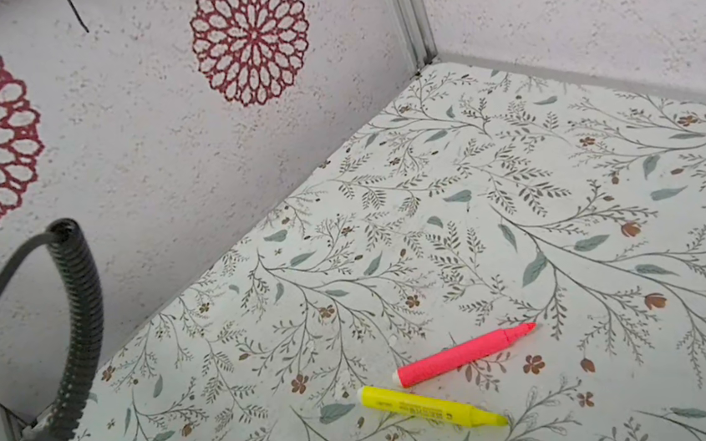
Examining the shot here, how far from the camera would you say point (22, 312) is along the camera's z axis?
64.9cm

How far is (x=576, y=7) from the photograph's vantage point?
0.650m

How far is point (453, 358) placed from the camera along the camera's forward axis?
1.519 ft

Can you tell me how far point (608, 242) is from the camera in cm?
49.3

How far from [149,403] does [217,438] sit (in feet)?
0.347

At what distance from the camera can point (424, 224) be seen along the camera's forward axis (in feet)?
1.963

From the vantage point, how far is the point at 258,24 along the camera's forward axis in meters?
0.720

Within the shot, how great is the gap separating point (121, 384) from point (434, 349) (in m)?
0.346

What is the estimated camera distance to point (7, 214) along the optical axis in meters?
0.609

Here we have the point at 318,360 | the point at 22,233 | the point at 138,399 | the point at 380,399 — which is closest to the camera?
the point at 380,399

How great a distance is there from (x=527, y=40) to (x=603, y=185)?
0.272 m

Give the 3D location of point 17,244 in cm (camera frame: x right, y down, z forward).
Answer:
(-37.4, 2.4, 62.3)

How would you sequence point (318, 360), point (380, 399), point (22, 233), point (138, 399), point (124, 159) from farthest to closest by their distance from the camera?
point (124, 159) > point (22, 233) > point (138, 399) > point (318, 360) > point (380, 399)

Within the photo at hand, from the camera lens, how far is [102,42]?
61.2 cm

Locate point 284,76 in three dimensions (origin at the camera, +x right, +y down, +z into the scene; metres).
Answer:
(-0.095, -0.188, 0.768)

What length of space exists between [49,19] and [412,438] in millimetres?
524

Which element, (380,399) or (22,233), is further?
(22,233)

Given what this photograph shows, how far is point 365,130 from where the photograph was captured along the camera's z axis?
0.768 m

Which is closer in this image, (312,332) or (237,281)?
(312,332)

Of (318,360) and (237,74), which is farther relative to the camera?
(237,74)

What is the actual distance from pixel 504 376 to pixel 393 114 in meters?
0.414

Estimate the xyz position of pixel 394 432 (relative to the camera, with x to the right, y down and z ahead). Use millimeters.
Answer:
(33, 156, 450)

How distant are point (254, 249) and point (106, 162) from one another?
19.8 centimetres
